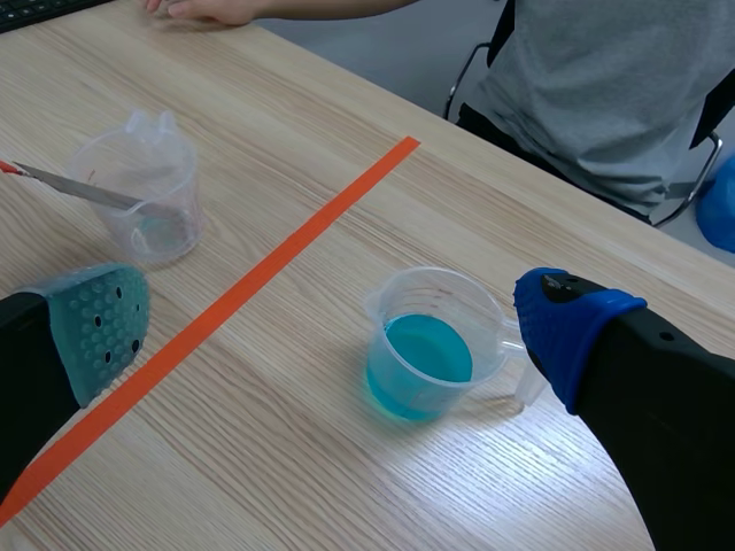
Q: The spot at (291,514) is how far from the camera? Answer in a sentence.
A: The camera sees the spot at (291,514) at a depth of 29.7 centimeters.
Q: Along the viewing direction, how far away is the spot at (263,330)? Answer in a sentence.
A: The camera is separated from the spot at (263,330) by 37.3 centimeters.
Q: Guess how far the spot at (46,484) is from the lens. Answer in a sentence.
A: The estimated depth of the spot at (46,484) from the camera is 28.8 centimeters.
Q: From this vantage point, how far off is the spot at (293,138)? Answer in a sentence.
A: The distance from the camera to the spot at (293,138) is 51.9 centimeters.
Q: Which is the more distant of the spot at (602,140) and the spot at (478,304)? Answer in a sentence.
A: Between the spot at (602,140) and the spot at (478,304), the greater distance from the camera belongs to the spot at (602,140).
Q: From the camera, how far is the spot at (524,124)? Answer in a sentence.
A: The z-distance from the camera to the spot at (524,124) is 77.0 centimeters.
